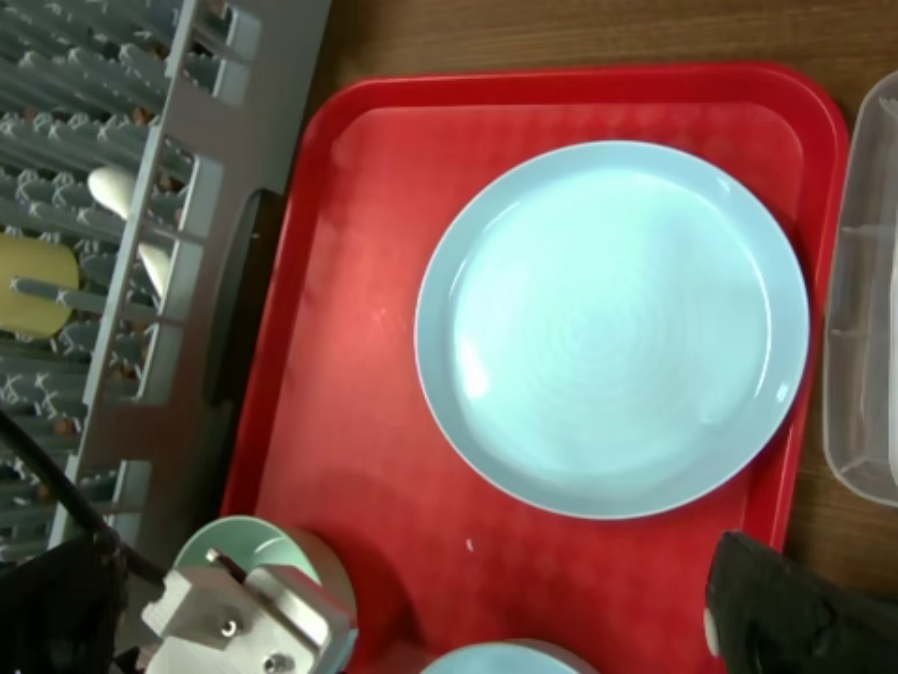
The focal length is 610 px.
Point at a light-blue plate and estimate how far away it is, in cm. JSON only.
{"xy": [612, 319], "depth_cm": 30.7}
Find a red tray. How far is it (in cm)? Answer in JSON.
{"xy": [474, 568], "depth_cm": 32.1}
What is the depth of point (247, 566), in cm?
36.3
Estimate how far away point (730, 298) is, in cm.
28.4
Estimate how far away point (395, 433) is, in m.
0.352
